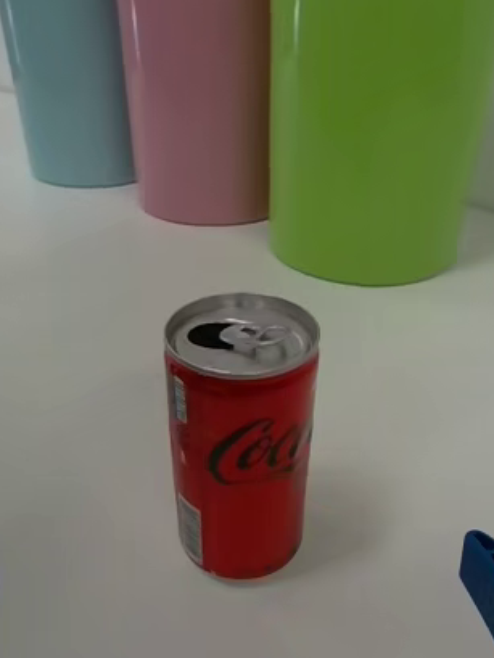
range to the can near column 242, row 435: 20.4 cm
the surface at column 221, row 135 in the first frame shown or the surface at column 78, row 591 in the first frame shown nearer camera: the surface at column 78, row 591 in the first frame shown
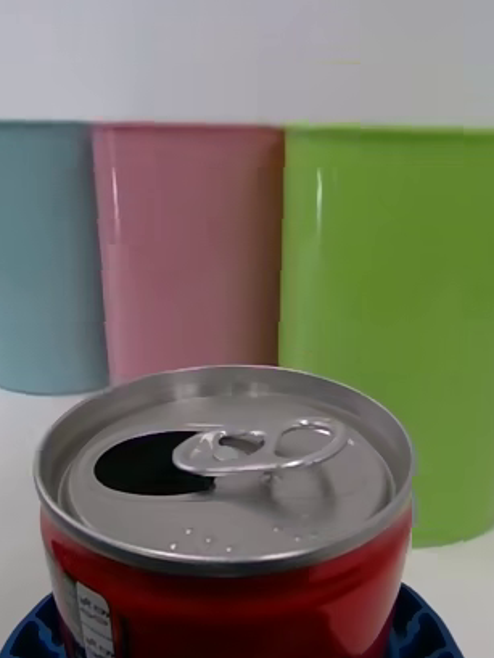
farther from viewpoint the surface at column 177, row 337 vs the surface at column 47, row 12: the surface at column 47, row 12
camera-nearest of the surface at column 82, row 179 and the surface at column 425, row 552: the surface at column 425, row 552
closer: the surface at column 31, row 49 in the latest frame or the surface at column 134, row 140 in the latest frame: the surface at column 134, row 140 in the latest frame
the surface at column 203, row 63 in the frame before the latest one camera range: 49.5 cm
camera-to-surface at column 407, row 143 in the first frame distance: 41.6 cm
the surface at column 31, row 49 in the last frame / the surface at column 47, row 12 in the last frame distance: 4.9 cm
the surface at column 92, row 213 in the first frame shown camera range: 58.6 cm
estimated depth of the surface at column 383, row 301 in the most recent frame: 32.0 cm
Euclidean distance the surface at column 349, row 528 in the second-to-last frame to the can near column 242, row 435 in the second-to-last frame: 9.6 cm
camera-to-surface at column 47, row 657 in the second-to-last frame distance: 21.4 cm
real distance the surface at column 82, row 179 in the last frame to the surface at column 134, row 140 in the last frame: 10.9 cm
